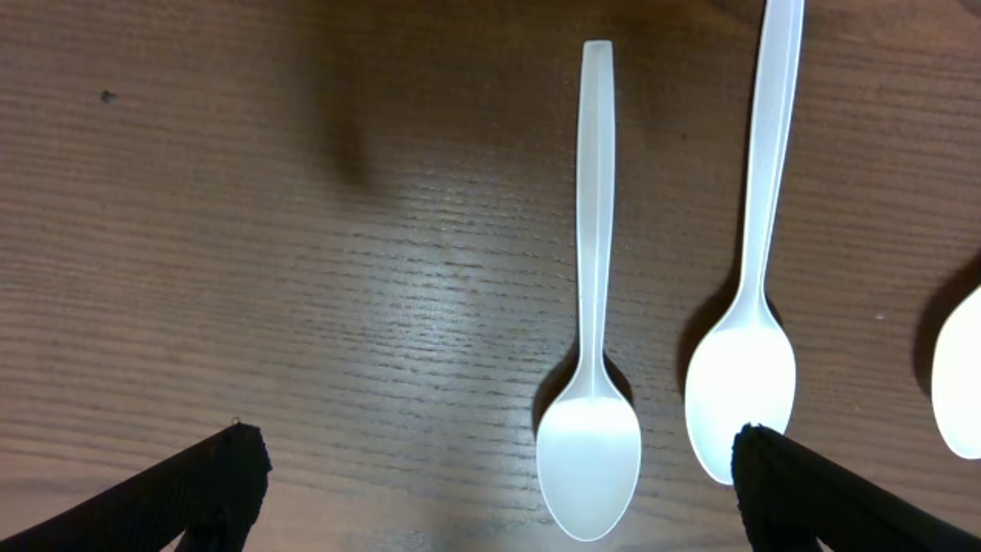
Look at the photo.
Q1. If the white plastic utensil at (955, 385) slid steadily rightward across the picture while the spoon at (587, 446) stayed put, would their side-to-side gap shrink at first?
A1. No

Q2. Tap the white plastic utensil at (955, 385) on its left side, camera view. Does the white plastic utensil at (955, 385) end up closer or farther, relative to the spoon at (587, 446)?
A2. Farther

